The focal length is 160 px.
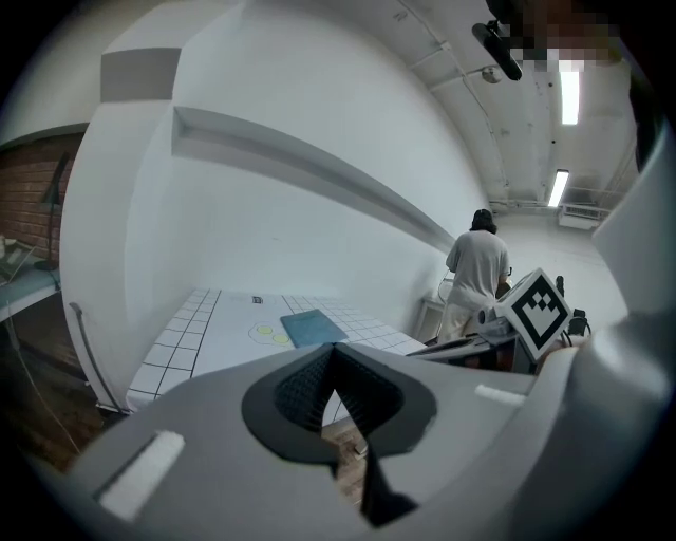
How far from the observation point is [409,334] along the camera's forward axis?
160.9 cm

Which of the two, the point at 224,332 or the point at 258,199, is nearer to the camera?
the point at 224,332

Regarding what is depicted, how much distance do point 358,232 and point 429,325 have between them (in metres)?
1.572

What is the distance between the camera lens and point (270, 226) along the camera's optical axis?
27.12 inches

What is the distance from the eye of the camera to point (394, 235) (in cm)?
111.9

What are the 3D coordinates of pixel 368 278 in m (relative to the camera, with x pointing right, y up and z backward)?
(0.216, -0.061, -1.074)

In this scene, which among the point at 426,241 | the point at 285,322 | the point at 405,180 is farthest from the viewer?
the point at 426,241

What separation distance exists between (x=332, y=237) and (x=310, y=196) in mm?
246

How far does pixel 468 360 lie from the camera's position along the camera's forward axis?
4.81 inches

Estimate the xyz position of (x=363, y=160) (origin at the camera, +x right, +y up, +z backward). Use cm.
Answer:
(13.7, 54.7, -70.1)

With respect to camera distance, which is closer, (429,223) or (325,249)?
(325,249)

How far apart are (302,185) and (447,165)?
1.481 meters

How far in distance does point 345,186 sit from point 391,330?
769 millimetres

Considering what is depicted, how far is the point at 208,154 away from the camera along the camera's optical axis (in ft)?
1.539

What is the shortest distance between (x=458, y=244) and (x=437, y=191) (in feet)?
1.582

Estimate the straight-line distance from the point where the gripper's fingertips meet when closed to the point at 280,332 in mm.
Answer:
404

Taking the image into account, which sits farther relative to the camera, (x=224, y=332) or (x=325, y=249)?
(x=325, y=249)

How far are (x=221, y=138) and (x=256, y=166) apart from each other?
20.3 centimetres

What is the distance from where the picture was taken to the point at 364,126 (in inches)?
26.21

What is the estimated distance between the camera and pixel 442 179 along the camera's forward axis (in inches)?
46.31

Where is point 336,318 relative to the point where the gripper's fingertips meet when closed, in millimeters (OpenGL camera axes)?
(-8, -152, -539)

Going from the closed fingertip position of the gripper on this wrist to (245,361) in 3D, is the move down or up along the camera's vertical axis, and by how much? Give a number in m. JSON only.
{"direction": "down", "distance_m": 0.146}

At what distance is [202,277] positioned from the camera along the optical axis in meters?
0.576

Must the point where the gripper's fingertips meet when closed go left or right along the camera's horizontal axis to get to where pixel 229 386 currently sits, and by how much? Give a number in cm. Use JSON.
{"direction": "left", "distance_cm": 5.1}

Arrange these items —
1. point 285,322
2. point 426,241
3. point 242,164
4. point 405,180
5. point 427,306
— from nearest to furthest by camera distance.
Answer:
point 285,322, point 242,164, point 405,180, point 426,241, point 427,306

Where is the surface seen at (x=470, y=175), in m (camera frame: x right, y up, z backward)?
(1.873, 1.309, -1.652)

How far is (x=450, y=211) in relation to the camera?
52.71 inches
